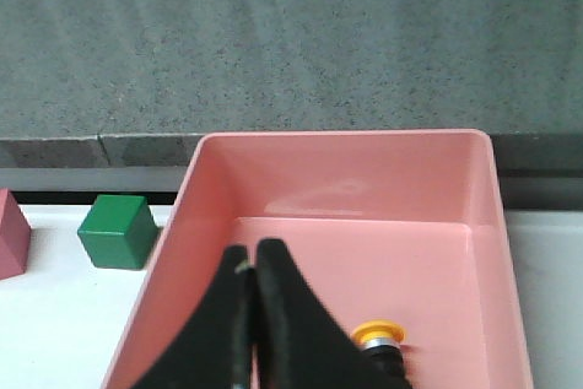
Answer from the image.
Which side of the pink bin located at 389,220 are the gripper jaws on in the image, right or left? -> Left
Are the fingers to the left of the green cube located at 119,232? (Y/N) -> N
